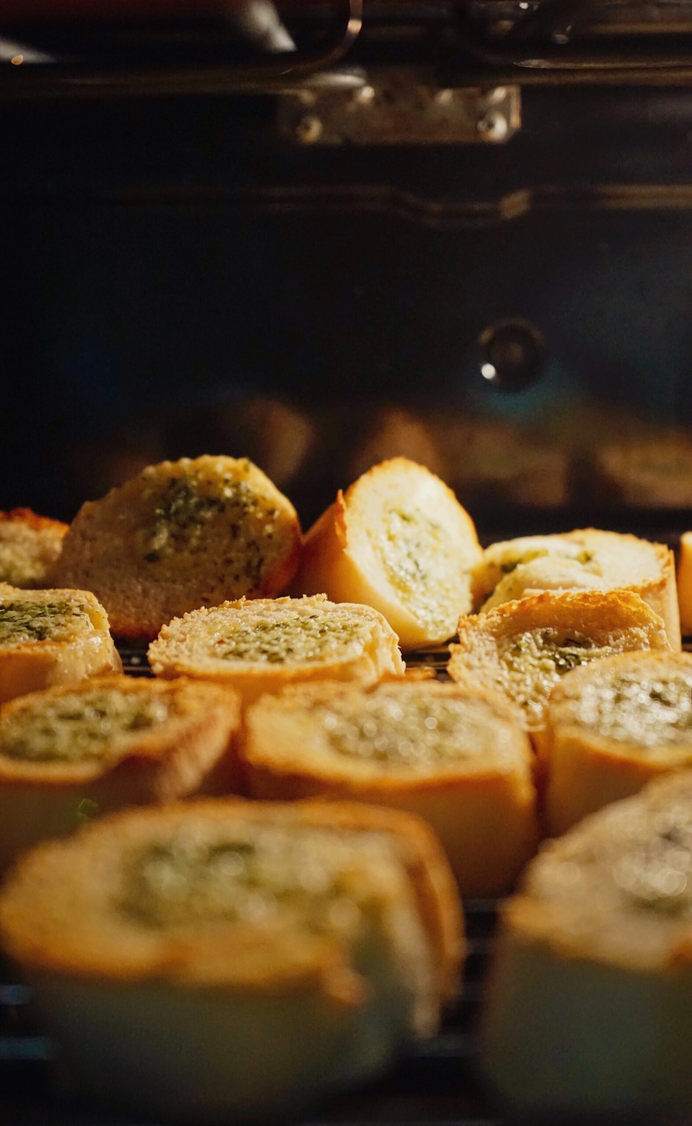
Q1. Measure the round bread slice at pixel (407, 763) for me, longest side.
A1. 67 millimeters

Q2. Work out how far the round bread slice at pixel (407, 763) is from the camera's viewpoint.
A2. 340 millimeters

